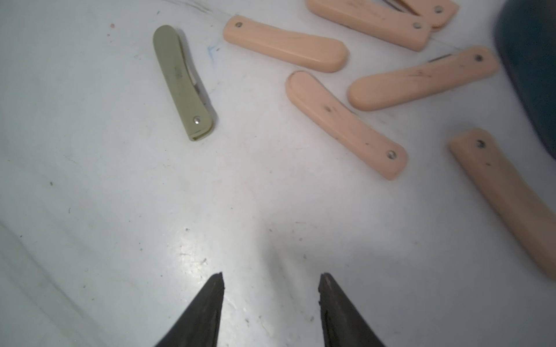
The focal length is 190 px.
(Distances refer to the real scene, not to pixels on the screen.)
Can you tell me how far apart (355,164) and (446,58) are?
0.307 feet

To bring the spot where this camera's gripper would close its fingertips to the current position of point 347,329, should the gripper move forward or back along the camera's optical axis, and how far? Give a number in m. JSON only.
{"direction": "back", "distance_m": 0.033}

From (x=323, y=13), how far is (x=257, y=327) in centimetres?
22.2

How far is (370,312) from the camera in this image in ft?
0.40

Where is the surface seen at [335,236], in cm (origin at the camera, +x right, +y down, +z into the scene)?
(4.3, 4.0, 13.1)

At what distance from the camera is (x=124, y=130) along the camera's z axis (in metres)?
0.16

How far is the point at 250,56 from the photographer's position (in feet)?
0.53

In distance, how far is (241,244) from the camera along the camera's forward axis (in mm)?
136

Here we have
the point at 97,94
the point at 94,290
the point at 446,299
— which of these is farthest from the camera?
the point at 97,94

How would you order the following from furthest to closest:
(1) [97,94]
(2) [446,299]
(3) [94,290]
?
(1) [97,94], (3) [94,290], (2) [446,299]

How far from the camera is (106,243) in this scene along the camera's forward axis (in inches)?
5.74

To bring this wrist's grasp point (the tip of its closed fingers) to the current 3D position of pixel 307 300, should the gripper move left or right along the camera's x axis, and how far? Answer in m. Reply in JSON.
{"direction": "right", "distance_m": 0.023}

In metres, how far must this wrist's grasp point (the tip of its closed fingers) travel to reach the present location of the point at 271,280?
0.04

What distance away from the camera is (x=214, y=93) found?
160 mm

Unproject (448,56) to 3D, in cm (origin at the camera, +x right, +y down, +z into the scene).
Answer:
(12.5, -7.6, 13.6)

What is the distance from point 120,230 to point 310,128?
0.16 metres

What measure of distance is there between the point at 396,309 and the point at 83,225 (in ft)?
0.75

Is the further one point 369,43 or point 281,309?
point 369,43

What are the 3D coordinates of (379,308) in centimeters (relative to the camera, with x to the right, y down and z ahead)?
(6.8, 7.8, 12.1)

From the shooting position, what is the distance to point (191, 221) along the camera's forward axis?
142 mm

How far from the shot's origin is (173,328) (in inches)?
2.47

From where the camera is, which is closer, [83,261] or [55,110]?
[83,261]

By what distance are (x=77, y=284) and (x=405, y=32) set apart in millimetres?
297

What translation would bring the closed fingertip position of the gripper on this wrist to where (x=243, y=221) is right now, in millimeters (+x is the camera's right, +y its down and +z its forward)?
(-20, -19, 43)

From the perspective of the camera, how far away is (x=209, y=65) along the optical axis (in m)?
0.17

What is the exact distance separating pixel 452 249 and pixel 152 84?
25.0 cm

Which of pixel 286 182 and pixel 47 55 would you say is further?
pixel 47 55
